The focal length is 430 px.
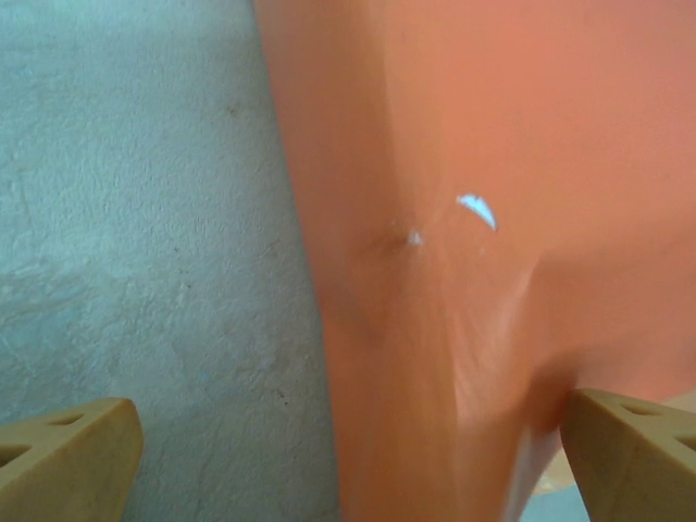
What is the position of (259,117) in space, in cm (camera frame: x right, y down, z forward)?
(-2.7, -4.5, 13.7)

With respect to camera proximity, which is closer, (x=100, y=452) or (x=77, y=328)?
(x=100, y=452)

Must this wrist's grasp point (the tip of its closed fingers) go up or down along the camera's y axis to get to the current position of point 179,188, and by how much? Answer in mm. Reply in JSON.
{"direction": "up", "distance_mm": 54}

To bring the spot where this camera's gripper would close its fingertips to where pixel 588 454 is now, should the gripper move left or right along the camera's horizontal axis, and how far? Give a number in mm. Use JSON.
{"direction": "right", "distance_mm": 49}

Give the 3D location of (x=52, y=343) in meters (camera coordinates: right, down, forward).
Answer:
(-0.070, 0.020, 0.101)

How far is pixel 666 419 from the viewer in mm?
75

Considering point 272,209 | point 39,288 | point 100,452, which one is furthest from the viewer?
point 272,209

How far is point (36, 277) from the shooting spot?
10.4 centimetres

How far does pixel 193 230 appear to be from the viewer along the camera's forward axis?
120 millimetres

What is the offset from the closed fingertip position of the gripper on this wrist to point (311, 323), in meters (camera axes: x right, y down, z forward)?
(-0.010, -0.015, 0.029)

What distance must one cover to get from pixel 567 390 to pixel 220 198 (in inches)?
4.05

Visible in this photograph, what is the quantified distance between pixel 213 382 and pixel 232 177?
5.9 centimetres

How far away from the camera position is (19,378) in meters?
0.097

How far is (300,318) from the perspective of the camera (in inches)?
4.83

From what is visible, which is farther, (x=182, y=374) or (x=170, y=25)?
(x=170, y=25)

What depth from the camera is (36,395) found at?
9.7 cm

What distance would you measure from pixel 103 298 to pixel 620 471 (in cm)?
11.9

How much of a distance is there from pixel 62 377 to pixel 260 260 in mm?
56

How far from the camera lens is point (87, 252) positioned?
10.9cm

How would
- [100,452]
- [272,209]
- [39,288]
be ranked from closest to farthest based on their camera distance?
[100,452] < [39,288] < [272,209]

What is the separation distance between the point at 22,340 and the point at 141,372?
0.092ft

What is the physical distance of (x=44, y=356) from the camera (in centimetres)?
10.0

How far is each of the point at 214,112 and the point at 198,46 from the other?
0.082 ft

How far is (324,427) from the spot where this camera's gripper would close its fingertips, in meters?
0.027

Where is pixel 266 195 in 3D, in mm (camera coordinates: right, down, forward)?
(-23, -19, 130)

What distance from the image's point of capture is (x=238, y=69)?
140mm

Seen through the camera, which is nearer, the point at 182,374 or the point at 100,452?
the point at 100,452
